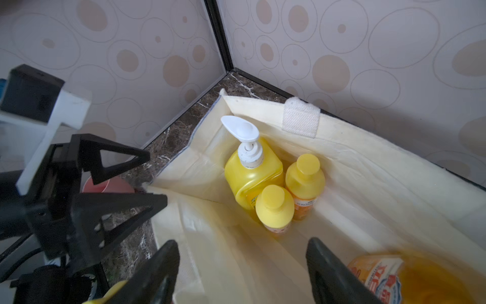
jaw tip to the bag at pixel (390, 204) distance - 0.175 metres
fingers to the glossy yellow pump bottle at pixel (254, 168) forward along the gripper's pointing direction - 0.143 metres
the glossy yellow pump bottle at pixel (254, 168) sideways distance from gripper - 0.015 metres to the right
